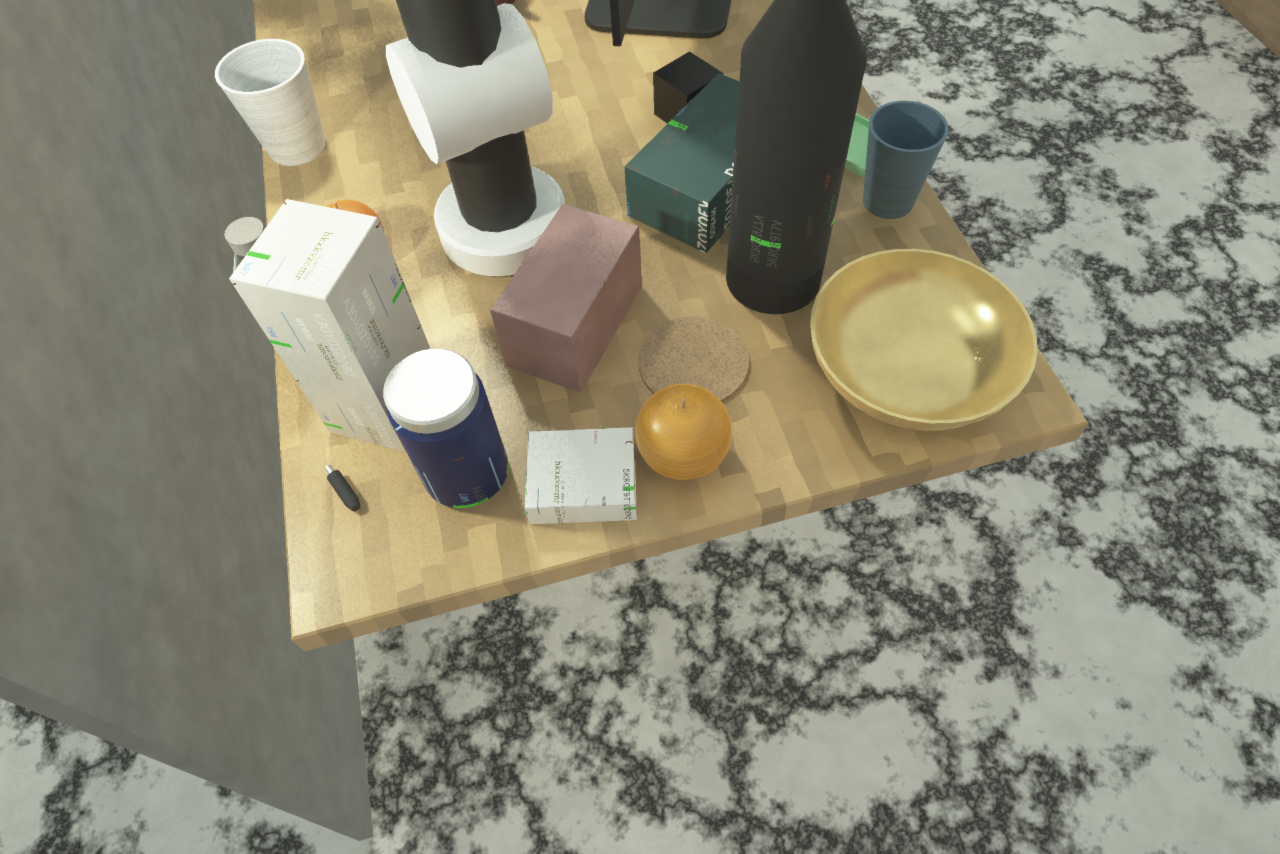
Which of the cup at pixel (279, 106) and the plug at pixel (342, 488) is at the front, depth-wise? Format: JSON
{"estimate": "plug"}

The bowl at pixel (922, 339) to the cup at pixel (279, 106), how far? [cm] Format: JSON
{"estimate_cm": 65.3}

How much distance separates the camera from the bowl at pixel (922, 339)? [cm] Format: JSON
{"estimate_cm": 75.6}

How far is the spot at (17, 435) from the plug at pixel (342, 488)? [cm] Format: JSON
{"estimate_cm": 22.7}

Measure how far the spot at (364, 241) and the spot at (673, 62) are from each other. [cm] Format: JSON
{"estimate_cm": 46.3}

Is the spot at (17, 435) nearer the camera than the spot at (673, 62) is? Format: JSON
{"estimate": true}

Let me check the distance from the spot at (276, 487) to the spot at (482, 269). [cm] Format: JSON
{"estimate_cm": 55.2}

